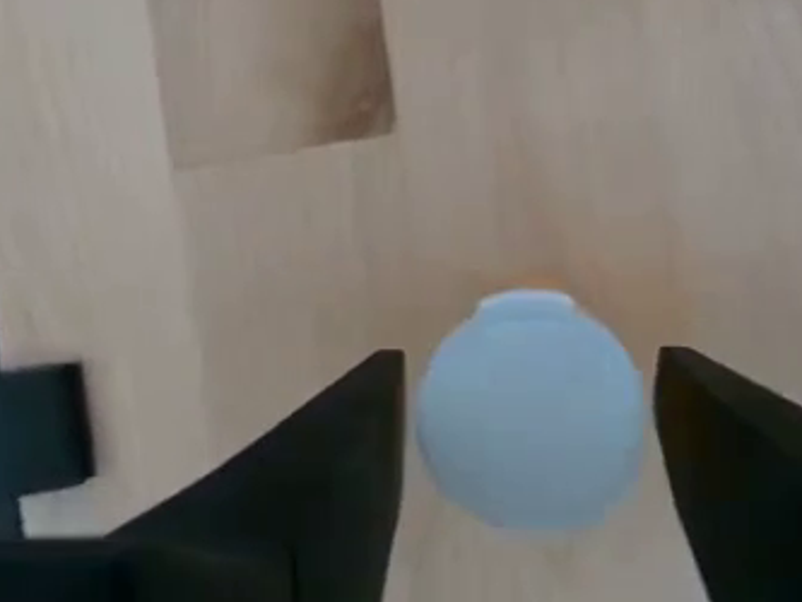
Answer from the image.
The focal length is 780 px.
[request] I'd like to know the width of the white-capped bottle. Answer in centimeters. Tell me briefly.
[reply] Maybe 2.6 cm.
[request] What's the distance from my viewpoint to the white-capped bottle in centimeters? Tell me briefly.
[reply] It's about 8.3 cm away.
